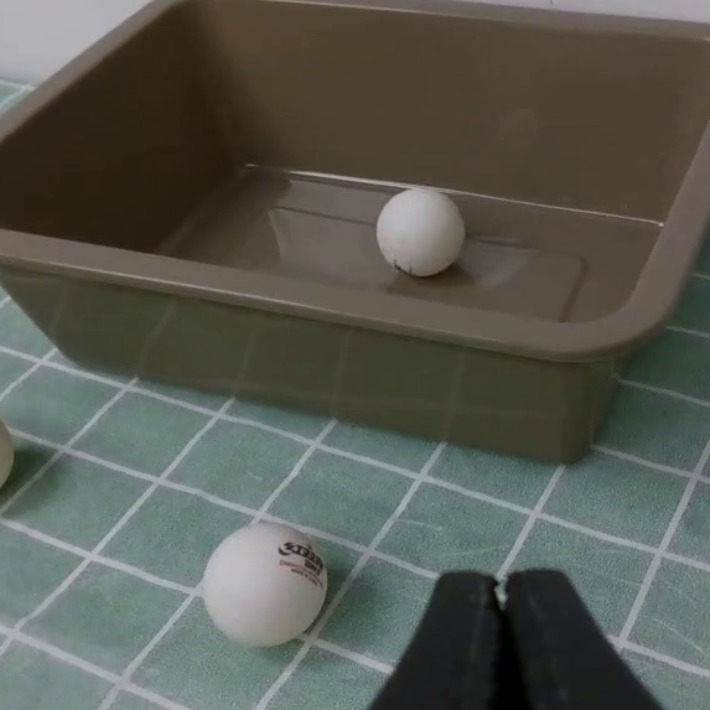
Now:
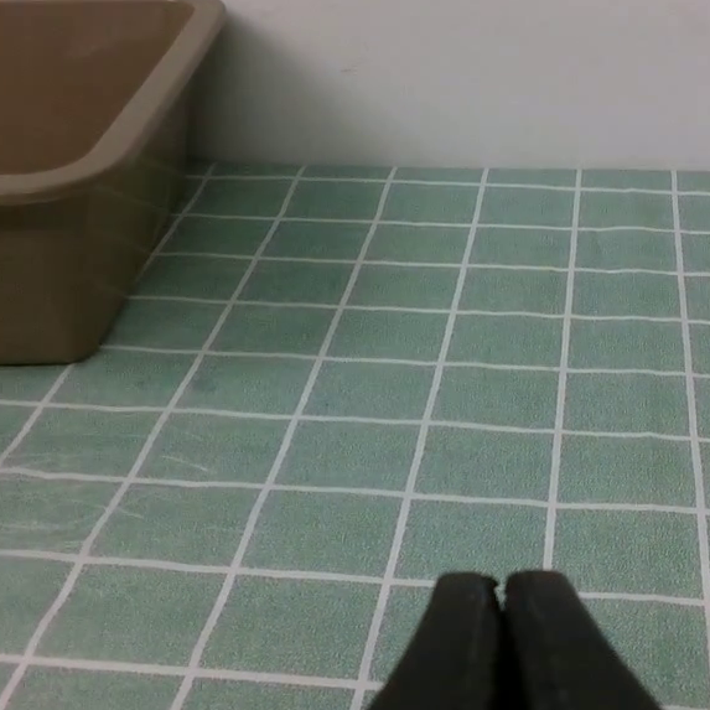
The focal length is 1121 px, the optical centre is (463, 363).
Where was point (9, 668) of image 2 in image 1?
out of view
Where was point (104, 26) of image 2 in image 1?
[630, 60]
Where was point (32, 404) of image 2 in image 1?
[525, 511]
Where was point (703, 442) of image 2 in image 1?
out of view
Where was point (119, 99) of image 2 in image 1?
[629, 134]
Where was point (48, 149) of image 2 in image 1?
[546, 173]
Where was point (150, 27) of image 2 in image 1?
[679, 66]
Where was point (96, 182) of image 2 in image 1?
[641, 343]
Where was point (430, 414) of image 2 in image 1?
out of view
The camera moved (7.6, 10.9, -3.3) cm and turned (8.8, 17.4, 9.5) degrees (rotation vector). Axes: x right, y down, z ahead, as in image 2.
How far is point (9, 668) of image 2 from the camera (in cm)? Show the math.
Match in image 1: out of view, so can't triangulate
Depth by eye ≈ 32.2 cm
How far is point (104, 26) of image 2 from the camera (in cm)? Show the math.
Match in image 1: (630, 60)
Lens distortion: small
Corrected for the turn = (630, 60) rotated by (-8.8, -17.4, -9.5) degrees = (251, 243)
Shift in y = 243 - 26 = 217 px
Pixels from centre = 243 - 363 = -120 px
Depth = (focal length × move down - pixels from centre × move ahead) / shift = (1121 × 10.9 - (-120) × (-3.3)) / 217 = (12218.9 - 396) / 217 = 11822.9 / 217 = 54.5 cm
